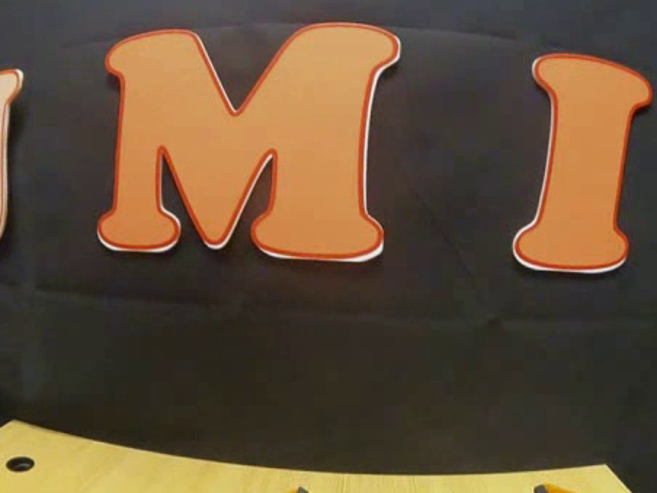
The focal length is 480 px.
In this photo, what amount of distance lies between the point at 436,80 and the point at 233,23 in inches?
9.92

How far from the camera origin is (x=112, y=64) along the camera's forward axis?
511 millimetres

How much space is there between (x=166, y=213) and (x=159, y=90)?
168 mm

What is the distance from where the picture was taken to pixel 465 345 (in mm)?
555

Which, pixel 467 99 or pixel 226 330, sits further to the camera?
pixel 226 330

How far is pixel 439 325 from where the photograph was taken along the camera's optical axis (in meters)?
0.55

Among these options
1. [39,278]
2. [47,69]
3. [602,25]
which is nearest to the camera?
[602,25]

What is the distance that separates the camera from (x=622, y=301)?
0.52 metres

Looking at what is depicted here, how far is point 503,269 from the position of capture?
1.735ft

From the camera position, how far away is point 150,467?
64.4 centimetres

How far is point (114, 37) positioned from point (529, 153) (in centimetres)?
54.8

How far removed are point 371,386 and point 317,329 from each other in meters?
0.11

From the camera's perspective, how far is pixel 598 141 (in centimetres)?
48.4

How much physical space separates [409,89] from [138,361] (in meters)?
0.54

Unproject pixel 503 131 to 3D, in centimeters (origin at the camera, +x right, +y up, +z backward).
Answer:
(19.5, 15.4, -49.6)

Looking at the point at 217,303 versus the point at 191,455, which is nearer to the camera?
the point at 217,303

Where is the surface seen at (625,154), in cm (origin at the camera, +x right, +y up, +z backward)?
(35.9, 14.0, -48.5)

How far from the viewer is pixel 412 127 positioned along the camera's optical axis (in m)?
0.50

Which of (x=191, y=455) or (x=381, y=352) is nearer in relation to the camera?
(x=381, y=352)

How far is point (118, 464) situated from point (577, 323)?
29.43 inches

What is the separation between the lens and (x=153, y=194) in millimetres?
542

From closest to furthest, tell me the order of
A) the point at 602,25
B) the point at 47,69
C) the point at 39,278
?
1. the point at 602,25
2. the point at 47,69
3. the point at 39,278

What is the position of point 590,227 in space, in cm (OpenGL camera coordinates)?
(31.7, 3.3, -50.7)
